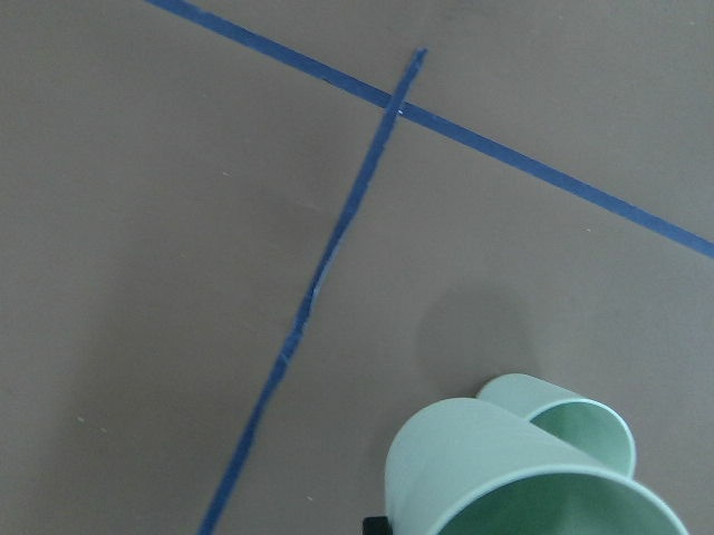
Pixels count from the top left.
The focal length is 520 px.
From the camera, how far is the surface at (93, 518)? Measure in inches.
Looks like 14in.
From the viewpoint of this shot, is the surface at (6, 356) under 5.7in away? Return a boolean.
false
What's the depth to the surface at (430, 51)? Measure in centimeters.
Close to 33cm.
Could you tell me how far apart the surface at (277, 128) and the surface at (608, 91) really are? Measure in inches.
It's about 9in.
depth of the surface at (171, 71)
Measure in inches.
It's about 13in away.
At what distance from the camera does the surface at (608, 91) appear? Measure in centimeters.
About 35cm.
